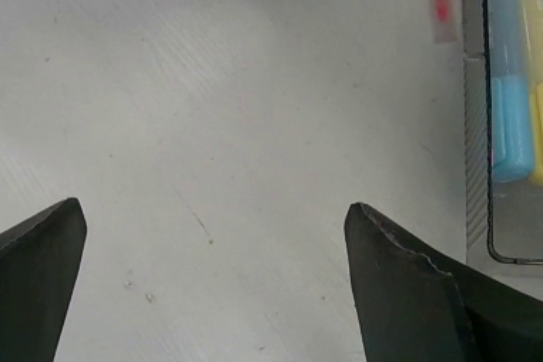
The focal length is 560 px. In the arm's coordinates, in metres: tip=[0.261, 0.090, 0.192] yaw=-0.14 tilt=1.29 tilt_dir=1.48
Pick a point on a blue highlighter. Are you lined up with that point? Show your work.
Blue highlighter: at (510, 107)
Where the gripper would land if lowered straight down: (280, 305)
Gap right in the image ≈ 0.114 m
Gap up in the image ≈ 0.075 m
Image right, in the arm's axes = (cos(yaw), sin(yaw)) = (cos(-0.14), sin(-0.14)) = (0.990, -0.140)
Image up, in the arm's axes = (-sin(yaw), cos(yaw)) = (0.140, 0.990)
Move = gap right × image right + gap up × image up = 0.114 × (0.990, -0.140) + 0.075 × (0.140, 0.990) = (0.123, 0.058) m
New position = tip + move = (0.261, 0.090) + (0.123, 0.058) = (0.384, 0.148) m
Distance to move = √(0.123² + 0.058²) = 0.136 m
Lined up (within 0.02 m)? 0.136 ≥ 0.02, so no
